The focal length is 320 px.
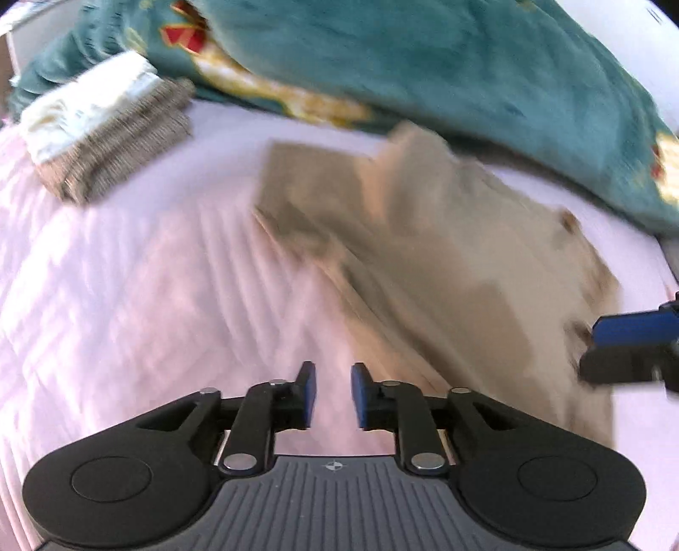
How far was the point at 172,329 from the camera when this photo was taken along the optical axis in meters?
0.18

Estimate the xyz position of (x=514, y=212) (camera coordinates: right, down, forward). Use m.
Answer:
(0.213, -0.104, 0.350)

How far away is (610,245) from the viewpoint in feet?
1.50

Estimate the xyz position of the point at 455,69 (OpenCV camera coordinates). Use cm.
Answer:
(12.7, -26.2, 28.6)

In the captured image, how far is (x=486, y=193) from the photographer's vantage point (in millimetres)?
346

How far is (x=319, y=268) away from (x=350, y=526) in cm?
19.7

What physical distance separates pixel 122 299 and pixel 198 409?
14.5 cm

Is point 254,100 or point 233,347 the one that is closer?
point 233,347

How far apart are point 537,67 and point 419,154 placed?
0.24 meters

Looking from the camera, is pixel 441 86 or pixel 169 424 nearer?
pixel 169 424

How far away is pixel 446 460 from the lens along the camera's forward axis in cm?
6.0

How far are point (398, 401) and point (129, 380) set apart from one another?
0.16 m

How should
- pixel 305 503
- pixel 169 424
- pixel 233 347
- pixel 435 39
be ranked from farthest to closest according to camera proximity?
1. pixel 435 39
2. pixel 233 347
3. pixel 169 424
4. pixel 305 503

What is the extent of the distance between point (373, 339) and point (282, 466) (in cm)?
15.6

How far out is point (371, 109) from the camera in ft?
1.11

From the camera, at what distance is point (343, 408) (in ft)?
0.61

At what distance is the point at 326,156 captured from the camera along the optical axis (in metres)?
0.29

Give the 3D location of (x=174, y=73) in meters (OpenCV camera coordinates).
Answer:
(-0.202, -0.260, 0.265)

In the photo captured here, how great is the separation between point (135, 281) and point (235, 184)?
0.383ft

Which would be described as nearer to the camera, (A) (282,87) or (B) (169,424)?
(B) (169,424)

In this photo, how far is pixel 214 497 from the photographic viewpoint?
46mm

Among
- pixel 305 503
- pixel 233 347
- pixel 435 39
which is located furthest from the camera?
pixel 435 39

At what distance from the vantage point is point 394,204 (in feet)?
0.91
